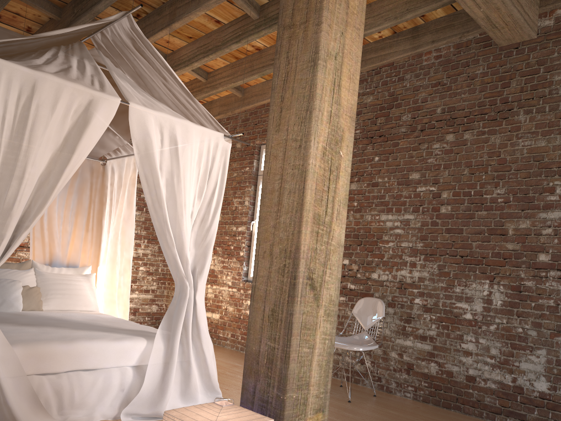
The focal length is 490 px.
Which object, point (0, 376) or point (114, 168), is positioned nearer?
point (0, 376)

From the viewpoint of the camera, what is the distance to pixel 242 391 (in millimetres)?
2109

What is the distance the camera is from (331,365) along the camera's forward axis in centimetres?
212

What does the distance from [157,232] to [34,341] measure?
105 cm

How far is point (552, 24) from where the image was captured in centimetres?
399

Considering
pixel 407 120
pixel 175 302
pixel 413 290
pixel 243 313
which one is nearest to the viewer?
pixel 175 302

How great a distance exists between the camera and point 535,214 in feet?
12.5

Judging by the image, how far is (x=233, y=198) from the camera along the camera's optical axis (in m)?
6.62

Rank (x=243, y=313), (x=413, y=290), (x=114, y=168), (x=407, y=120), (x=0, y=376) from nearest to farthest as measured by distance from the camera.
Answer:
(x=0, y=376) < (x=413, y=290) < (x=407, y=120) < (x=114, y=168) < (x=243, y=313)

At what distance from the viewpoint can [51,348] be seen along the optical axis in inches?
121

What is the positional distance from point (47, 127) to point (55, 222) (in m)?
2.43

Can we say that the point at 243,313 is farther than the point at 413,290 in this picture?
Yes

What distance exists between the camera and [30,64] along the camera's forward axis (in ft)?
10.2

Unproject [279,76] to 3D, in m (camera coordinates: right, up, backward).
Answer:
(0.00, 0.60, -2.25)

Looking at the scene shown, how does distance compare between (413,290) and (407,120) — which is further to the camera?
(407,120)

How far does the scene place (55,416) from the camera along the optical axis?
2.97 m

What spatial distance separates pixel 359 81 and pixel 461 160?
157cm

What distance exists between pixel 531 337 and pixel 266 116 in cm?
411

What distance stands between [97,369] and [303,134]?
2262 mm

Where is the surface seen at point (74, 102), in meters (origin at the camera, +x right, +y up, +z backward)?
(-1.25, 0.65, -3.09)

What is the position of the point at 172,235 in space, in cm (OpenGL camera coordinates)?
(-77, -18, -351)

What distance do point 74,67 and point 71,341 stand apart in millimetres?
1817

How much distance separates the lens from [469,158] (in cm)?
431
